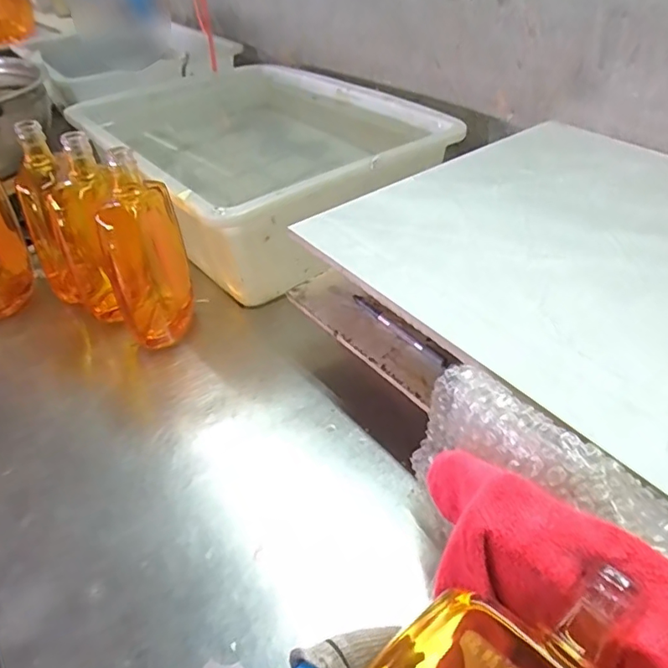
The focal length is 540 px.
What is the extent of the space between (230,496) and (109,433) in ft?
0.460

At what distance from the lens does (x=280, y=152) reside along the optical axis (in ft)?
2.568

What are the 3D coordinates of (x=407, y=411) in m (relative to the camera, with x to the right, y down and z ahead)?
(0.070, 0.074, 0.513)

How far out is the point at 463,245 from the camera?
46.5 centimetres

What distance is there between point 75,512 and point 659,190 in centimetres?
60.6

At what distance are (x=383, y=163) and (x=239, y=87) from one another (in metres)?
0.538

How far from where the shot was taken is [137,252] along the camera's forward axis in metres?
0.604

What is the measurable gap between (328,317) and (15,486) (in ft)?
0.991

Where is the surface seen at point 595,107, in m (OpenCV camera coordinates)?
(0.316, -0.273, 0.643)

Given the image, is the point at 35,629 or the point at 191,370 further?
the point at 191,370

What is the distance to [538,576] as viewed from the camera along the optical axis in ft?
0.780

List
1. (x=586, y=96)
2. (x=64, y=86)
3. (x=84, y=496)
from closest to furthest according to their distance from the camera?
1. (x=84, y=496)
2. (x=586, y=96)
3. (x=64, y=86)

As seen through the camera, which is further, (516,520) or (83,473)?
(83,473)

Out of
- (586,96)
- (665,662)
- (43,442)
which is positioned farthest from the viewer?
(586,96)

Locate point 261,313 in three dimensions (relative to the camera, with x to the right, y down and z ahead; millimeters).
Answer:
(-87, -25, 646)

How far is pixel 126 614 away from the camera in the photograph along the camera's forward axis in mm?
362

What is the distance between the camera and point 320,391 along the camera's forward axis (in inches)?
20.52

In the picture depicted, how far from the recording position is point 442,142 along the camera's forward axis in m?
0.688

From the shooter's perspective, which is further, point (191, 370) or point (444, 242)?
point (191, 370)

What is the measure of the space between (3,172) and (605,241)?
78.6cm

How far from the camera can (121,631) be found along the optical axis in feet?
1.163

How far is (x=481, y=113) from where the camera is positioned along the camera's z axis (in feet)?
2.559

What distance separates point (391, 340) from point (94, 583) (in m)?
0.291
